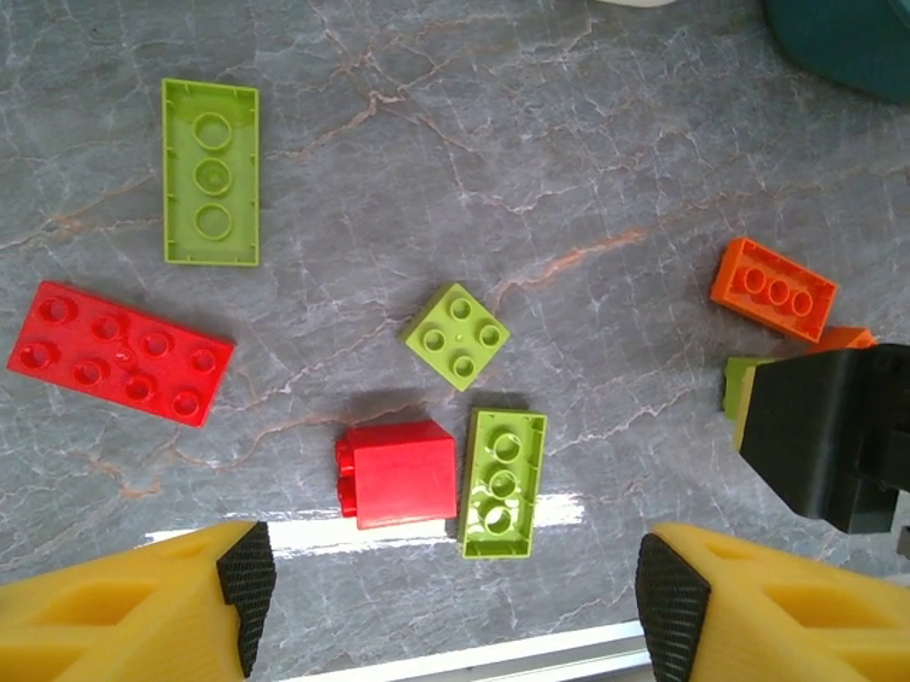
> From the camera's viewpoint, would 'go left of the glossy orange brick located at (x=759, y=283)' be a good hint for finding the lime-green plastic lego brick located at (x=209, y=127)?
Yes
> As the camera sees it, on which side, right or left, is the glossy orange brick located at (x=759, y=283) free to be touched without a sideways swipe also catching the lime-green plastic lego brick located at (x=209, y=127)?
Right
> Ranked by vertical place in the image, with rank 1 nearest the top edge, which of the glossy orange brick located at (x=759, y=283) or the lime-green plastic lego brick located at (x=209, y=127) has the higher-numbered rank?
The glossy orange brick
